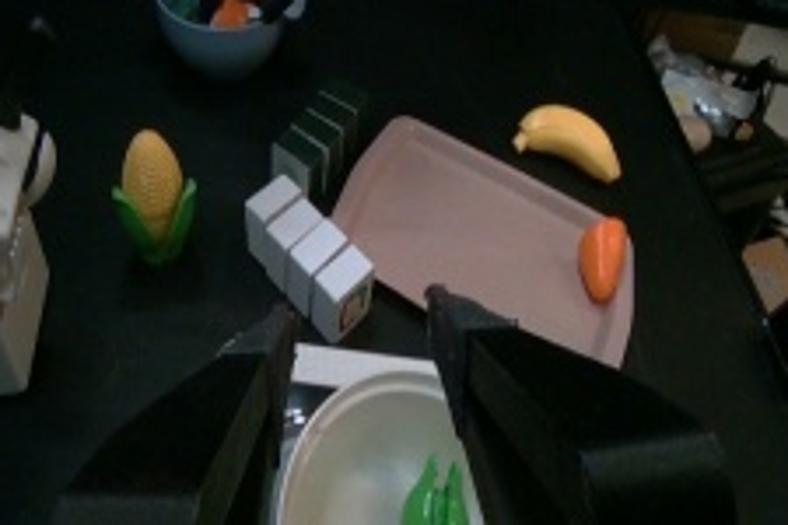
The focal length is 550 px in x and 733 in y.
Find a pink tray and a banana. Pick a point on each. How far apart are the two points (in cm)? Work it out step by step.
Pink tray: pixel (422, 204), depth ~ 45.1 cm
Banana: pixel (558, 131), depth ~ 49.2 cm
Offset in the image plane ~ 13.8 cm
Depth offset = 49.2 - 45.1 = 4.1 cm
Straight-line distance = sqrt(offset in the image plane**2 + depth offset**2) = sqrt(13.8**2 + 4.1**2) = 14.4 cm
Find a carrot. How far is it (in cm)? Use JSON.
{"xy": [604, 246], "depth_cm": 40.6}
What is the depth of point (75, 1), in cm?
56.7
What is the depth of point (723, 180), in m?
0.90
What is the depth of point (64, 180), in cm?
43.2
